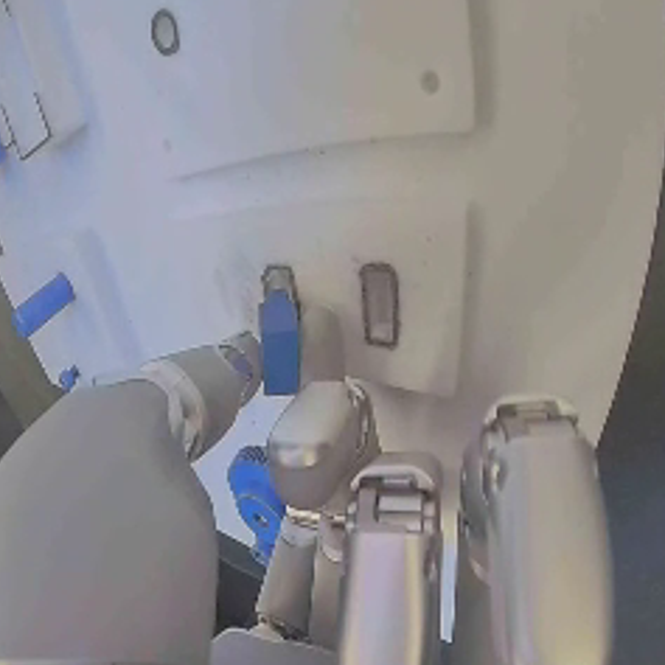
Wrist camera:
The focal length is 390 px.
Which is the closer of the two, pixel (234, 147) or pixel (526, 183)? pixel (526, 183)
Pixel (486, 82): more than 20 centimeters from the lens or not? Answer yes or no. no
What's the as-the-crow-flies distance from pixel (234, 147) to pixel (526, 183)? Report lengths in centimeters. ~8.7 centimeters
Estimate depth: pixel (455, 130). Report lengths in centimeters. ~9.2 centimeters
